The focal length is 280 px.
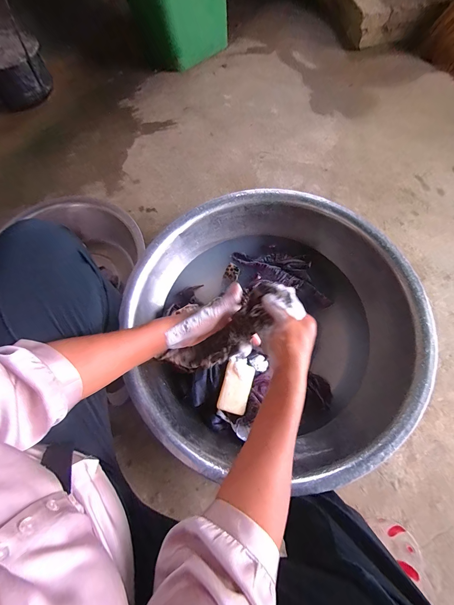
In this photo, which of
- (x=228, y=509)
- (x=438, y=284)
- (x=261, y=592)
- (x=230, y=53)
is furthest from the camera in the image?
(x=230, y=53)

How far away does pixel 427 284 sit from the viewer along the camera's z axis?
0.809 m

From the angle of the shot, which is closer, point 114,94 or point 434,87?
point 434,87

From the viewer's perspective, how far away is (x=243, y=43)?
3.934 ft

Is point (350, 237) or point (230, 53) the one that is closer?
point (350, 237)

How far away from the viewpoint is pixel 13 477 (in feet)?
0.759

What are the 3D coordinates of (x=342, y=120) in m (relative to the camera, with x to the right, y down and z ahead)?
(0.442, -0.698, 1.057)

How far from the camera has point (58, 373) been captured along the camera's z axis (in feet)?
1.097

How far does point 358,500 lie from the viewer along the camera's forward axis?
0.643m

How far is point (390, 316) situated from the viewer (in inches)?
25.14

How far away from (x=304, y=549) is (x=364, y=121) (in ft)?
4.236

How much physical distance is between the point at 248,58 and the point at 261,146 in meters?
0.515

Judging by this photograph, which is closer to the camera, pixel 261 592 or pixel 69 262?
pixel 261 592

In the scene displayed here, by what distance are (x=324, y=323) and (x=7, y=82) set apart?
1.454 m

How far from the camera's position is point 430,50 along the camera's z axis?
115.5 cm

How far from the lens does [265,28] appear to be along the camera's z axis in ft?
4.119

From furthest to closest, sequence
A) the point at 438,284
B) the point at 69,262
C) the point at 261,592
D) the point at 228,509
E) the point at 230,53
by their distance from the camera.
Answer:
the point at 230,53, the point at 438,284, the point at 69,262, the point at 228,509, the point at 261,592

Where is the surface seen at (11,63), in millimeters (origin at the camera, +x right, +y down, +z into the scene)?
(-806, -896, 1034)

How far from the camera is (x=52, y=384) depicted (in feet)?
1.053

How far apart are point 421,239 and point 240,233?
22.96 inches

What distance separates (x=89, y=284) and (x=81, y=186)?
70.5 centimetres

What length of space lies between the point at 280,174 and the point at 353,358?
0.656 metres

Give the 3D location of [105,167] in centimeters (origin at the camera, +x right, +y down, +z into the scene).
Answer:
(-42.9, -48.0, 97.8)
